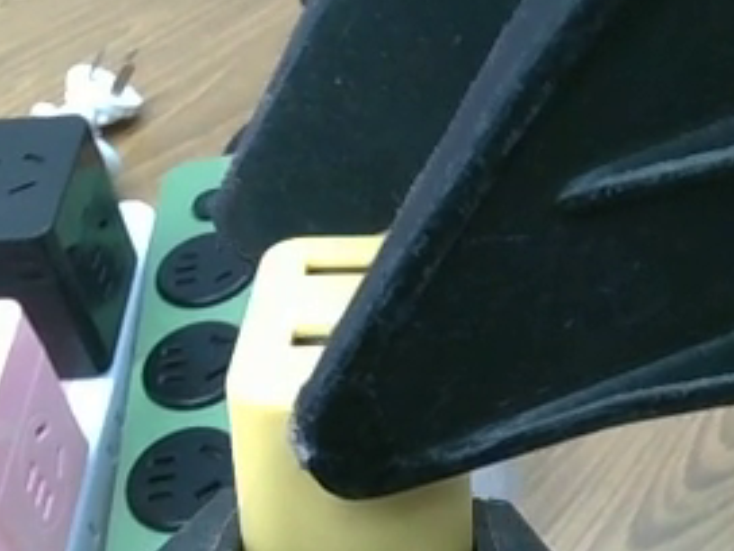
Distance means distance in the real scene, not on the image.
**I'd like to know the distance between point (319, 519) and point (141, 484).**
Just about 7.9 inches.

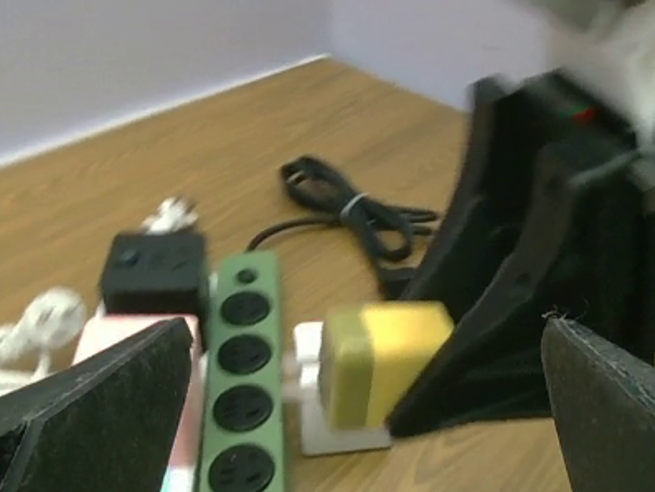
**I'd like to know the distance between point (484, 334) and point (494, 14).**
Just about 26.5 inches.

